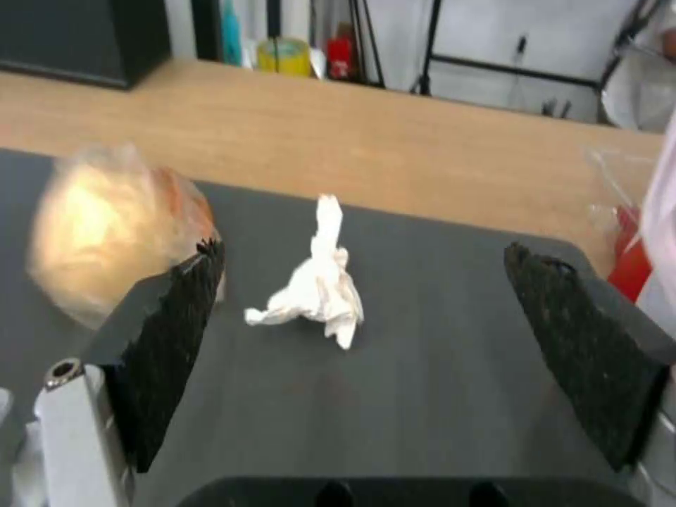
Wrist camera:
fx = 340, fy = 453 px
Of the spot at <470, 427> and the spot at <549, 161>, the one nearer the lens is the spot at <470, 427>.
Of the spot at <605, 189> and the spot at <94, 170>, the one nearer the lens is the spot at <94, 170>.
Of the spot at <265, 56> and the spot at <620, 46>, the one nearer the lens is the spot at <265, 56>.
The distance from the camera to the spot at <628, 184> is 39.8 cm.
